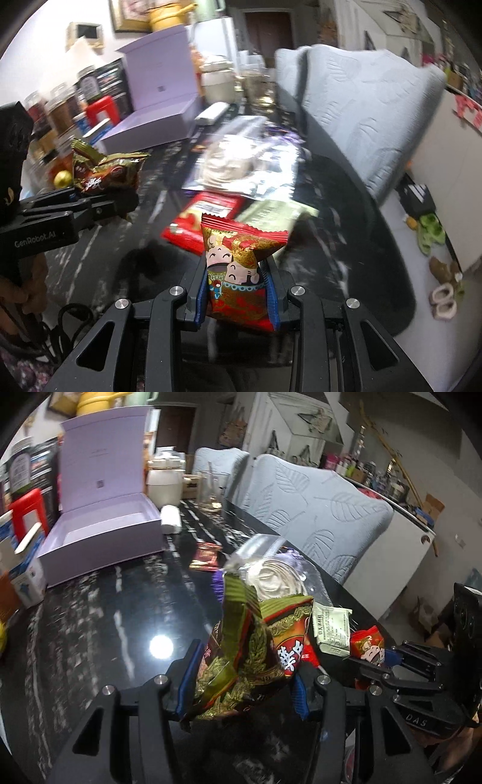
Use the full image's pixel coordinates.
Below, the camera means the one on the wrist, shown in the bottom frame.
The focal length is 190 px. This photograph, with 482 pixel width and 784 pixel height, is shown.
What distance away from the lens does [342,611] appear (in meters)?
0.221

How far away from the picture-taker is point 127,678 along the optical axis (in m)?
0.135

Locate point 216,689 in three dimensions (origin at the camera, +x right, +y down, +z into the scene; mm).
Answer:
(-11, 45, 81)

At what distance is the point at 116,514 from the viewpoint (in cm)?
35.1

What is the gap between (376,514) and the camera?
0.924ft

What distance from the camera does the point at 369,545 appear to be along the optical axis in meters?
0.320

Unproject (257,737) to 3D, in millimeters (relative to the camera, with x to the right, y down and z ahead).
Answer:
(15, 119, 123)

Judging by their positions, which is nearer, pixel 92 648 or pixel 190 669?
pixel 190 669

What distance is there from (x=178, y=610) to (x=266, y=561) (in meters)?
0.125

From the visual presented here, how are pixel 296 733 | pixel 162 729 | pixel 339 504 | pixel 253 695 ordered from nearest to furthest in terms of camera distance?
pixel 162 729
pixel 253 695
pixel 296 733
pixel 339 504

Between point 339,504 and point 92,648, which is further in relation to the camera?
point 339,504

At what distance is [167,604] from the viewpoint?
0.690ft

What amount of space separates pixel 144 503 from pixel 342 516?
1.531 feet

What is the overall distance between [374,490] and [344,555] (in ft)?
4.775

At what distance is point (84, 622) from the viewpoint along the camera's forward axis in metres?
0.160

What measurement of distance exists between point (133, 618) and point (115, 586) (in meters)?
0.067

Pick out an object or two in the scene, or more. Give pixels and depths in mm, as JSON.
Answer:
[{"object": "small dark red wrapper", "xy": [206, 556], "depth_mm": 280}, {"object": "crumpled green-and-brown snack packet", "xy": [253, 658], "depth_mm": 69}, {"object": "open lilac box", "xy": [102, 525], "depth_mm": 323}, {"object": "pale green sachet", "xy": [331, 630], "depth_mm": 213}, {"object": "black marbled worktop", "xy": [99, 621], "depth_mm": 168}, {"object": "cream jar", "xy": [164, 482], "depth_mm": 363}]

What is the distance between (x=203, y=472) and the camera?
39.5 cm
